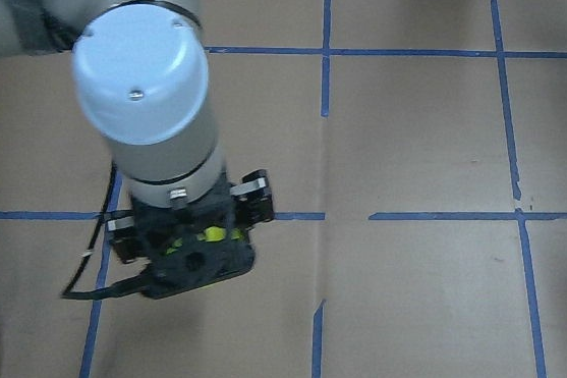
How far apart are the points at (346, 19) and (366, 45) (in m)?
0.049
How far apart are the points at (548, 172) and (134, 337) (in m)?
0.525
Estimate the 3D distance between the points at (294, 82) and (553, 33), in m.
0.372
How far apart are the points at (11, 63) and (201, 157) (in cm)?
57.8
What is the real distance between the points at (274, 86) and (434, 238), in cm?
29.4
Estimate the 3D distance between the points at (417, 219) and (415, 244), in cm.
3.2
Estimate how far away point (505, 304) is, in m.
0.808
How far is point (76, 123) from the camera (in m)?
0.898
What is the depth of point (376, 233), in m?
0.847
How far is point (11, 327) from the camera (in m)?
0.772
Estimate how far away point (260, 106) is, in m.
0.931
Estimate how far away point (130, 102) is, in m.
0.416
